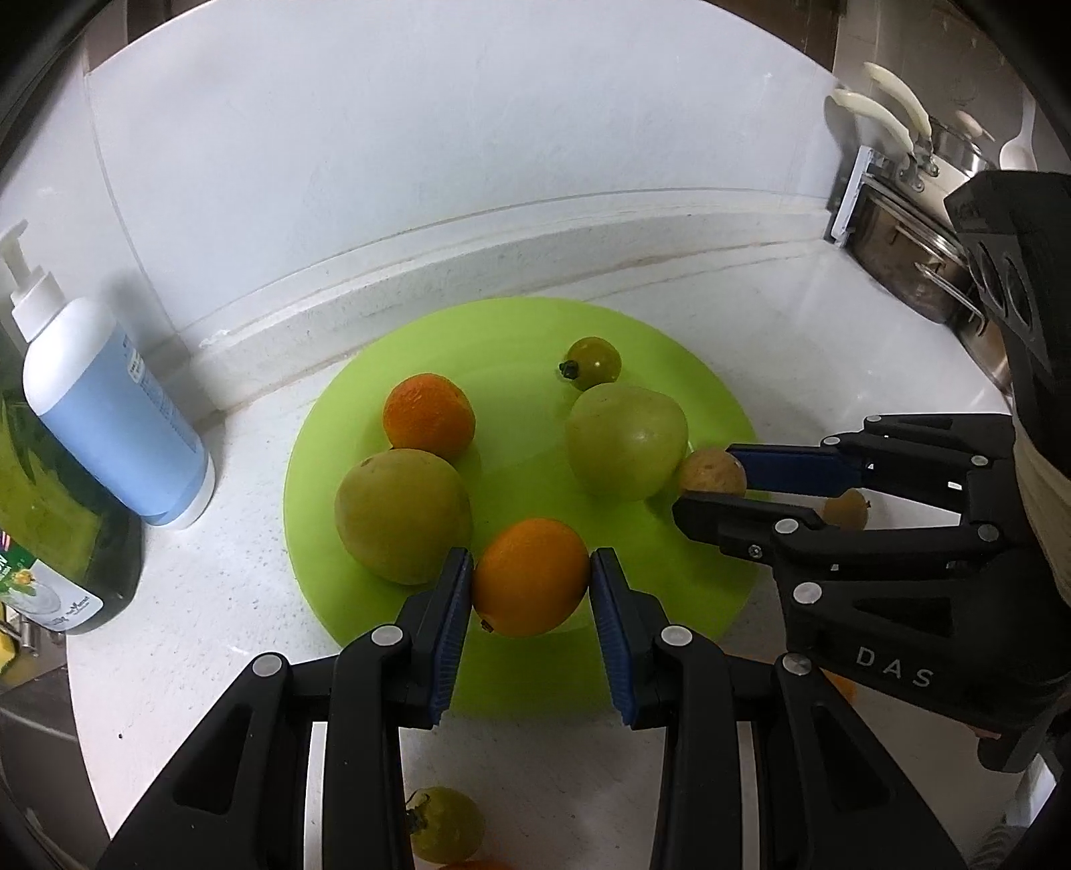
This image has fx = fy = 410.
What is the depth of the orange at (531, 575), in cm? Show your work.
Actual size: about 3.3 cm
Endpoints: (531, 518), (531, 636)
Size in pixels = 636 - 518 = 118 px
Depth = focal length * actual size / size in pixels = 410 * 3.3 / 118 = 11.5 cm
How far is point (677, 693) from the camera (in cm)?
6.4
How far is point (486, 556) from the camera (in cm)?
11.3
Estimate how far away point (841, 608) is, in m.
0.064
